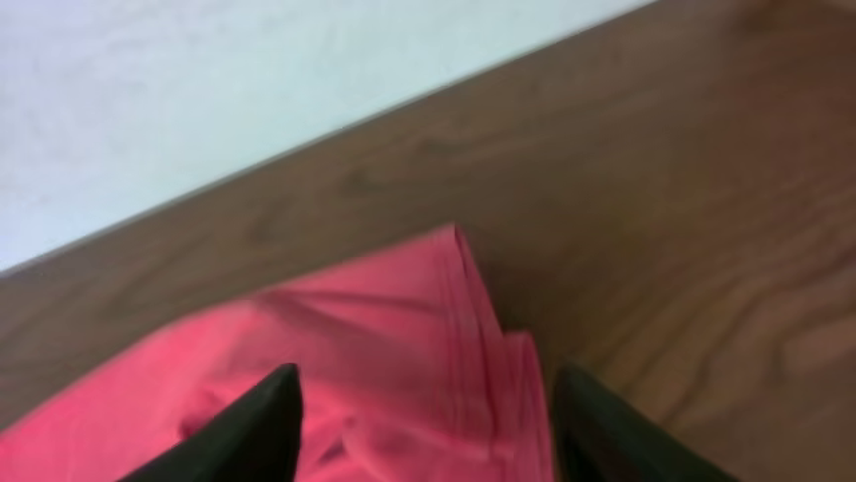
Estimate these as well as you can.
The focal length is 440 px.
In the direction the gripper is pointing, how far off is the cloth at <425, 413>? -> The forward offset of the cloth at <425, 413> from the gripper's fingertips along the gripper's axis is 106 millimeters.
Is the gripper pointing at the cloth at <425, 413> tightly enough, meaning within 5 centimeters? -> Nope.
